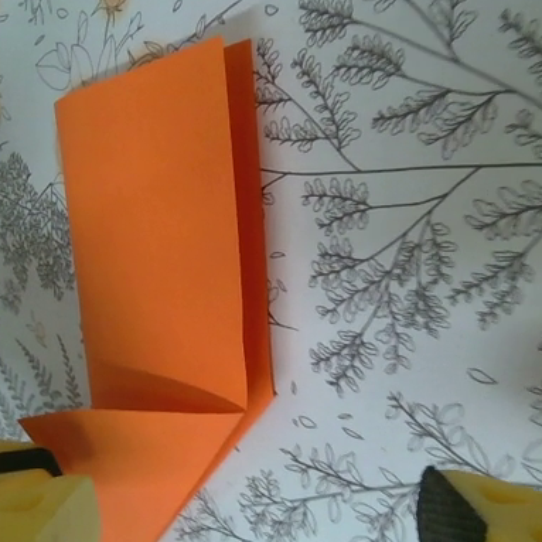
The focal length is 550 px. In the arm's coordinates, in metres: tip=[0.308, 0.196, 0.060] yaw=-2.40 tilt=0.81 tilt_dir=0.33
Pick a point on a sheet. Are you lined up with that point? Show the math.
Sheet: at (159, 231)
Going straight down, the gripper lands at: (402, 418)
Error right in the image ≈ -0.077 m
Error up in the image ≈ 0.042 m
Image right, in the arm's axes = (cos(yaw), sin(yaw)) = (cos(-2.40), sin(-2.40)) = (-0.737, -0.675)
Image up, in the arm's axes = (-sin(yaw), cos(yaw)) = (0.675, -0.737)
Move = error right × image right + error up × image up = -0.077 × (-0.737, -0.675) + 0.042 × (0.675, -0.737) = (0.085, 0.021) m
Goal = tip + move = (0.308, 0.196) + (0.085, 0.021) = (0.393, 0.217) m
Length of the move = √(0.085² + 0.021²) = 0.088 m
Lined up (within 0.02 m)? 0.088 ≥ 0.02, so no
